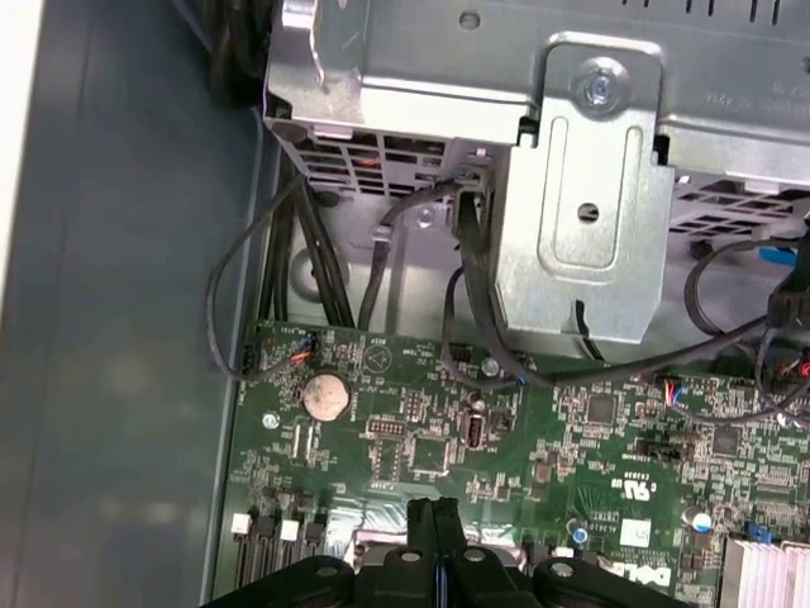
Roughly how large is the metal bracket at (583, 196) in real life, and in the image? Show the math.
Real size ≈ 8.5 cm
Opposite edges: (569, 331), (601, 39)
Size in the image = √((601 - 569)² + (331 - 39)²) = 294 px
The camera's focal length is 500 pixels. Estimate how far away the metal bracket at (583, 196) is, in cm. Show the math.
Distance = focal length · real size / size in the image = 500 · 8.5 / 294 = 14.5 cm
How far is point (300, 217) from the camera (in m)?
0.23
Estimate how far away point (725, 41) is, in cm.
14.4
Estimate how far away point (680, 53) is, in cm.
14.4
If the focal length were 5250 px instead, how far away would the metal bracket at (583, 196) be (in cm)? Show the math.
Distance = focal length · real size / size in the image = 5250 · 8.5 / 294 = 151.8 cm
